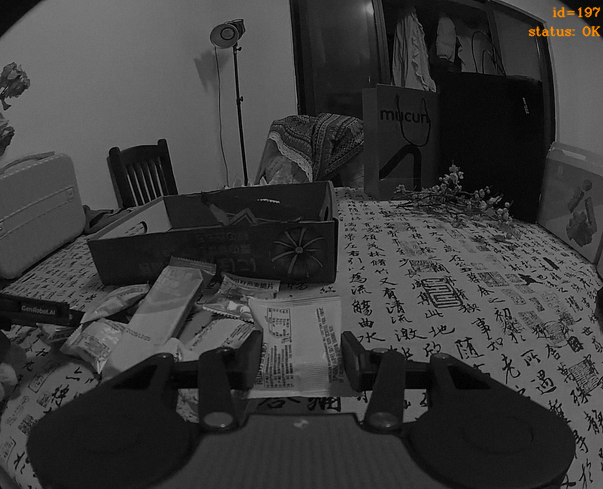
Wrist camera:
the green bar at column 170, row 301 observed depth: 22.6 cm
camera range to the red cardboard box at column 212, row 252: 29.3 cm
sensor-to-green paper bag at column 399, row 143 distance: 55.6 cm
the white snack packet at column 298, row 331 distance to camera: 13.7 cm
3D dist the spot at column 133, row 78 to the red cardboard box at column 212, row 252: 120.5 cm
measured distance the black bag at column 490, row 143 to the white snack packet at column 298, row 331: 60.6 cm
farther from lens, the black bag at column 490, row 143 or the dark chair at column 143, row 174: the dark chair
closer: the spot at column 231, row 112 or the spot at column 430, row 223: the spot at column 430, row 223
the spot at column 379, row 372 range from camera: 8.0 cm
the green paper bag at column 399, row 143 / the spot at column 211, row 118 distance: 165.3 cm
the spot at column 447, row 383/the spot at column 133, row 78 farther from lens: the spot at column 133, row 78
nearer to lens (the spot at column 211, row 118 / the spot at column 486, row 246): the spot at column 486, row 246
